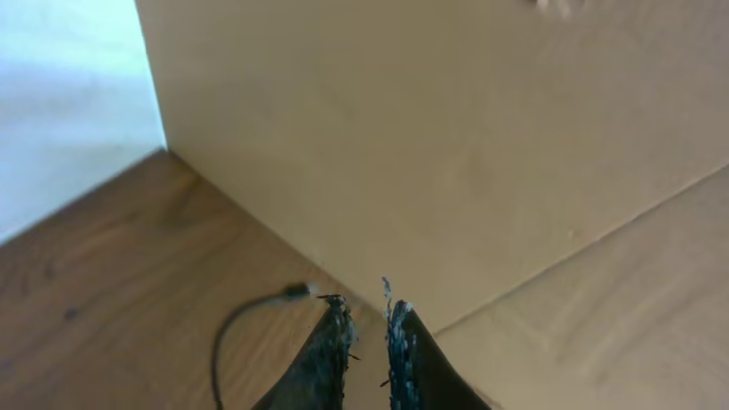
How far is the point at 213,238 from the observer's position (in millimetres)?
437

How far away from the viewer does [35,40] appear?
288 mm

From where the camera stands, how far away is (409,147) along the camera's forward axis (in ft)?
0.85

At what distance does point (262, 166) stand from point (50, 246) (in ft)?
0.76

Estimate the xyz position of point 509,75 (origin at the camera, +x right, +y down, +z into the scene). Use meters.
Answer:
(0.077, -0.066, 0.191)

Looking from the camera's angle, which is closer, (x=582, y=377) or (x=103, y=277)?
(x=582, y=377)

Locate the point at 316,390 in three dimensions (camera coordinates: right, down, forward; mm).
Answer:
(-7, 30, 58)

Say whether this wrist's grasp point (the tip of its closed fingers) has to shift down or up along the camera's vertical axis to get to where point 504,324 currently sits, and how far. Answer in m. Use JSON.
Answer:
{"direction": "down", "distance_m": 0.073}

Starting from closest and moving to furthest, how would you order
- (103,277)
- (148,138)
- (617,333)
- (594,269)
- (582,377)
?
(594,269) → (617,333) → (582,377) → (103,277) → (148,138)

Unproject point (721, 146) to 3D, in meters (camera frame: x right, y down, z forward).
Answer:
(0.158, -0.025, 0.161)

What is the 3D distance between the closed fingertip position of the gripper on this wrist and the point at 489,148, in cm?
16.6

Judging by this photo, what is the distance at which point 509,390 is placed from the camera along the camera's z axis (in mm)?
400

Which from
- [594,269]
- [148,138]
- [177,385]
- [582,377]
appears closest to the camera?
[594,269]

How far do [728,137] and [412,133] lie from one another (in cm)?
15.4

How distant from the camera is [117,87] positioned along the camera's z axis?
1.225ft

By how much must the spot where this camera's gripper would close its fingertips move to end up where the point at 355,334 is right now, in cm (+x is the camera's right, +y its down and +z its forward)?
(-0.6, 11.6, 33.0)

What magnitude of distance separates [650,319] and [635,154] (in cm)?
12.8

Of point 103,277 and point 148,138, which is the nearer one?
point 103,277

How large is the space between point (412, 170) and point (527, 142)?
3.33 inches

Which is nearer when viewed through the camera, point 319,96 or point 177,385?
point 319,96

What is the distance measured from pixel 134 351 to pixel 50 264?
12.6 cm

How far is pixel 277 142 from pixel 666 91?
279mm

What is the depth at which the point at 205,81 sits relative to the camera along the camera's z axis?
345 mm

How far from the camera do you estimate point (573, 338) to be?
29.2 cm

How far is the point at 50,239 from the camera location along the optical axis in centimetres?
38.1

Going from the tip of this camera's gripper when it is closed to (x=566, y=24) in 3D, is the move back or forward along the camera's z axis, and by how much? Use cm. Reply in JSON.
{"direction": "forward", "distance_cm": 6.9}

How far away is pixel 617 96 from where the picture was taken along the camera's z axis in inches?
6.70
